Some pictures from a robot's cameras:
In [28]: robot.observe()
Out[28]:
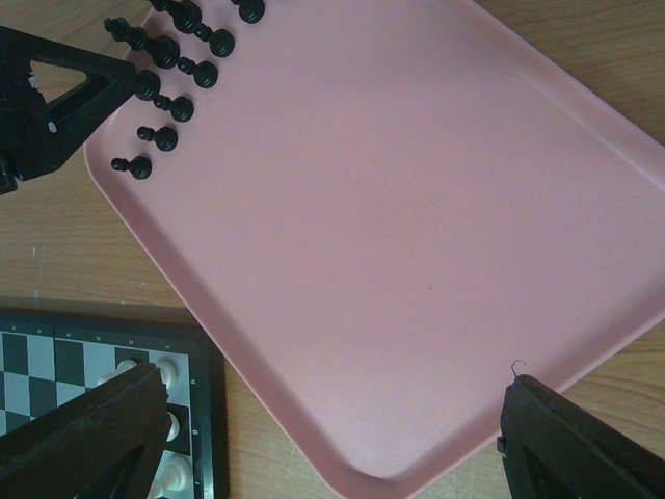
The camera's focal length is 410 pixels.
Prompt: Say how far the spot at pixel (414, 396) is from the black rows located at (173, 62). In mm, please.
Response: 245

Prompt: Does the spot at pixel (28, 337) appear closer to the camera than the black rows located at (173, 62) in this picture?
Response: no

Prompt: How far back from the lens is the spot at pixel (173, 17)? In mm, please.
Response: 244

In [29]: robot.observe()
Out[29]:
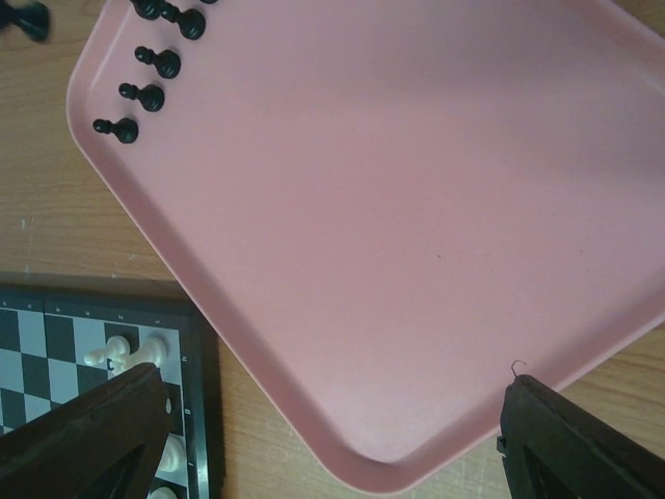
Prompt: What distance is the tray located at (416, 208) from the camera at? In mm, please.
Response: 184

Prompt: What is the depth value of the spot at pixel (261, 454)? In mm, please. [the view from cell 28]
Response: 251

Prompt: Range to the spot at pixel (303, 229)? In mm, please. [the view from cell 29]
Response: 209

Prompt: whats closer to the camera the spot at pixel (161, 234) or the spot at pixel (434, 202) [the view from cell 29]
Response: spot at pixel (434, 202)

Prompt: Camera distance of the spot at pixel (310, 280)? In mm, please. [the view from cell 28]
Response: 229

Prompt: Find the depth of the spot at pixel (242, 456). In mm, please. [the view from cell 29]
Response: 242

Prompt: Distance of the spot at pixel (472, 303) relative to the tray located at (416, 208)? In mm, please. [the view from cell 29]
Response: 48

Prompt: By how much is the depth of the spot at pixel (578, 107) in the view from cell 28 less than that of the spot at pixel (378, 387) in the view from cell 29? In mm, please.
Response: 29

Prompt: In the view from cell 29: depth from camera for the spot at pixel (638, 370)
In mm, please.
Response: 155

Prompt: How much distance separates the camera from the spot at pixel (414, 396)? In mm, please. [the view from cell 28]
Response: 209

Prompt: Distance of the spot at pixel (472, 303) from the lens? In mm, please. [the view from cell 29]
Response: 177

